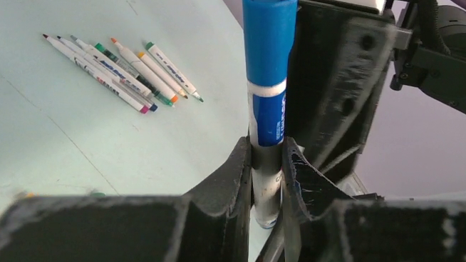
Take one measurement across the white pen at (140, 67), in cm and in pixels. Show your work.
True span ≈ 11.3 cm
Edge pixels: (111, 39), (176, 101)
Apparent span = √((176 − 111)² + (101 − 39)²) = 90 px
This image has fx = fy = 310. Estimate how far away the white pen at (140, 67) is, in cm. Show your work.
Depth = focal length × true span ÷ apparent span = 310 × 11.3 ÷ 90 = 38.9 cm
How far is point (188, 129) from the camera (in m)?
0.423
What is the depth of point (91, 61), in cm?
34.9
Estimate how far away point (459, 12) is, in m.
0.255
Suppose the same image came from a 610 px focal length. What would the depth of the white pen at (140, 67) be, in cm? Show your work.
Depth = focal length × true span ÷ apparent span = 610 × 11.3 ÷ 90 = 76.6 cm
